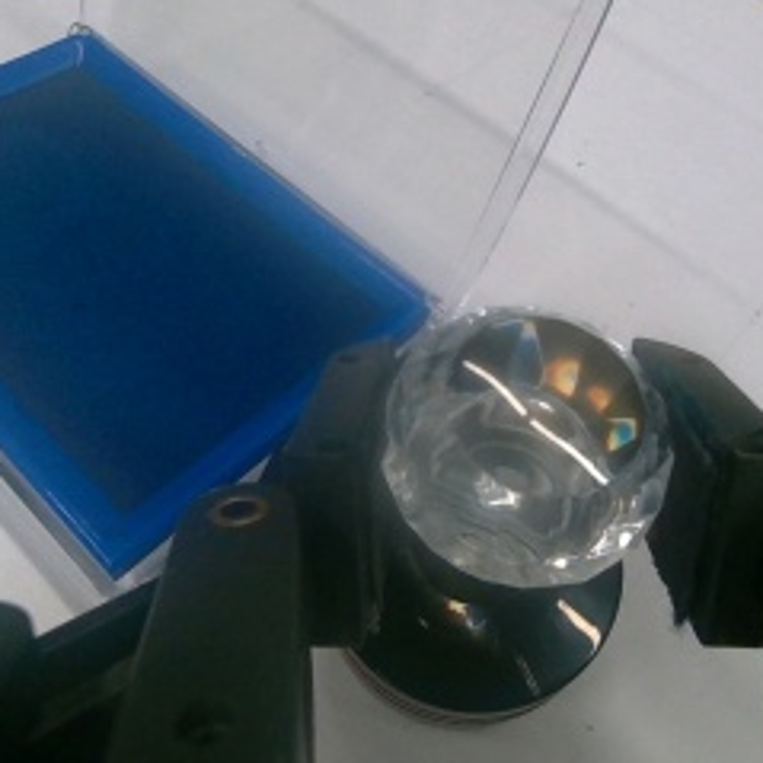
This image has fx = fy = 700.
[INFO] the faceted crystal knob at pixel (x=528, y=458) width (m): 0.03
